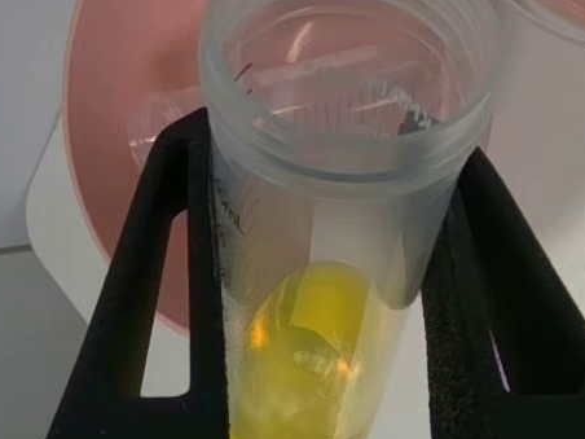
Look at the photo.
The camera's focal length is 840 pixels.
the spot at <137, 52> distance to camera = 297 millimetres
the spot at <95, 23> camera distance = 283 millimetres
distance from camera to the spot at <9, 194> = 413 millimetres
